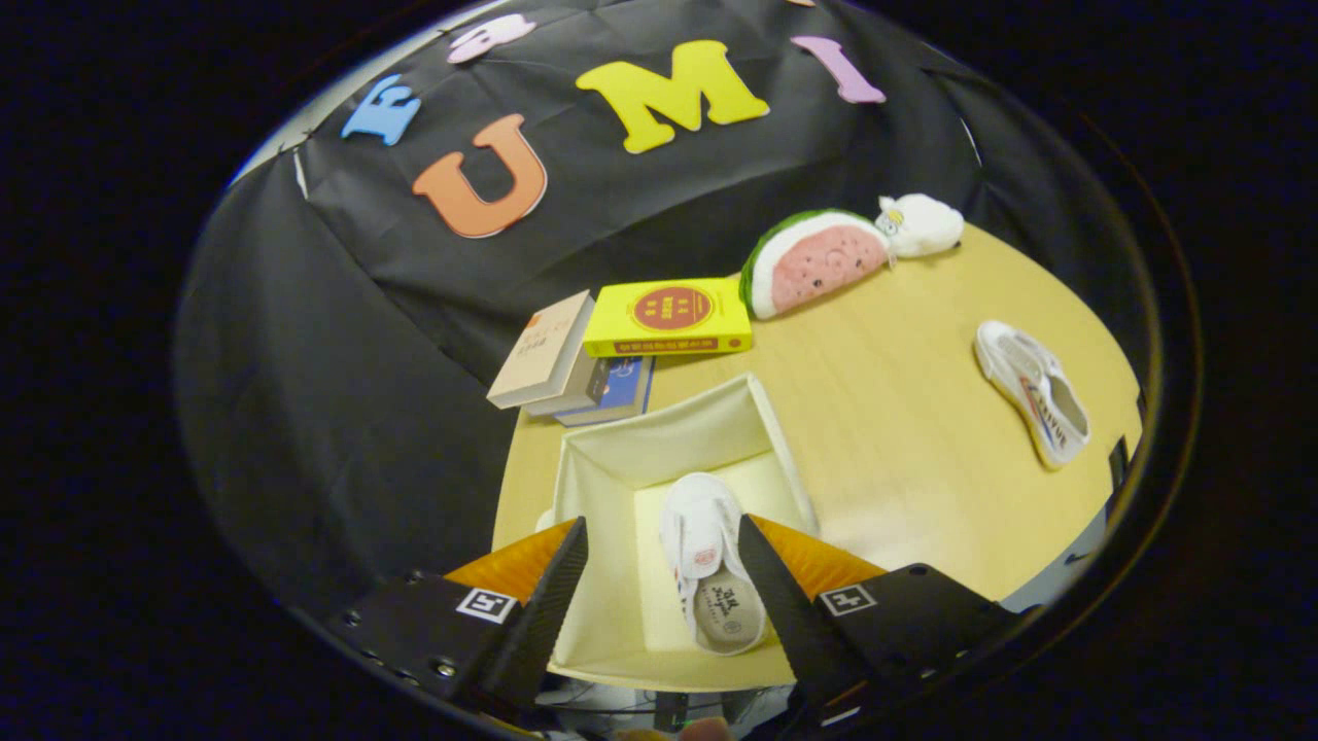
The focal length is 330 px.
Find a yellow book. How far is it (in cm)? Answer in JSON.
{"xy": [661, 317], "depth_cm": 52.2}
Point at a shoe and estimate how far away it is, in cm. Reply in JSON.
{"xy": [702, 513], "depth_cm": 32.1}
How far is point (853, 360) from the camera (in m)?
0.418
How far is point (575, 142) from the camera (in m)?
0.518
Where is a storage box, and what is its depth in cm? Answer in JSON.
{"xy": [624, 608], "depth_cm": 25.5}
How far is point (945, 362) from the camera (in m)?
0.332
